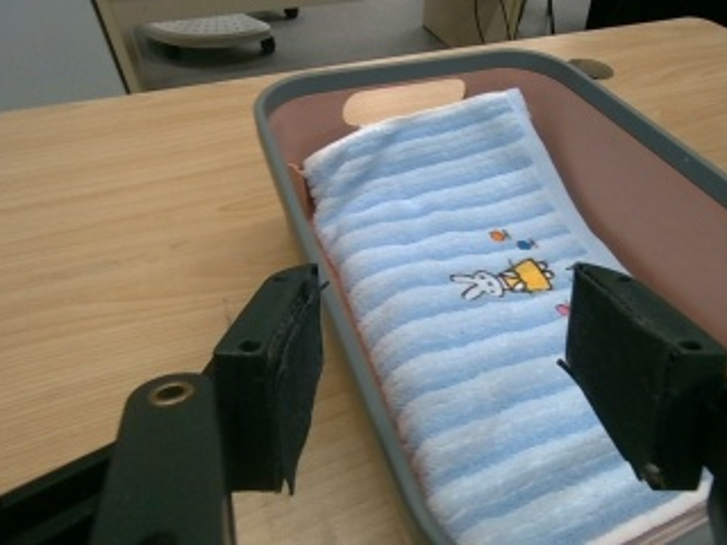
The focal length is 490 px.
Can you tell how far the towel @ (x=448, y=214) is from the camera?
Somewhere near 0.290 meters.
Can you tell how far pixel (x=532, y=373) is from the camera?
Somewhere near 0.224 meters.
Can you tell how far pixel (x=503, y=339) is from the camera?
Somewhere near 0.236 meters.
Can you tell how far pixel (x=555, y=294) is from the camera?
Somewhere near 0.255 meters.
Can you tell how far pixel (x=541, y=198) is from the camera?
Somewhere near 0.292 meters.
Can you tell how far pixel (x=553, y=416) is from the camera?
Somewhere near 0.210 meters.
